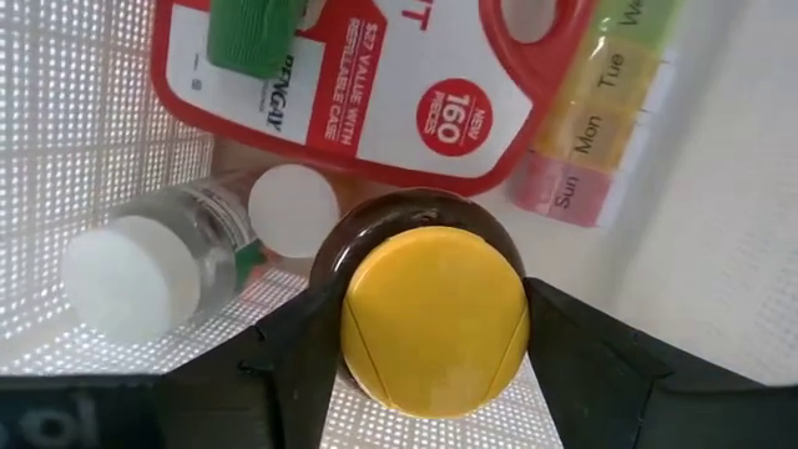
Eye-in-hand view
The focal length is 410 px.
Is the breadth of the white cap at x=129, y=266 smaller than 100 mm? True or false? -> True.
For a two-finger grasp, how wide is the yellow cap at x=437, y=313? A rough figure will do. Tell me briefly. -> 43 mm wide.
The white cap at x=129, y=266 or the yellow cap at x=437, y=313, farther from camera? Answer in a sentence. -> I think the white cap.
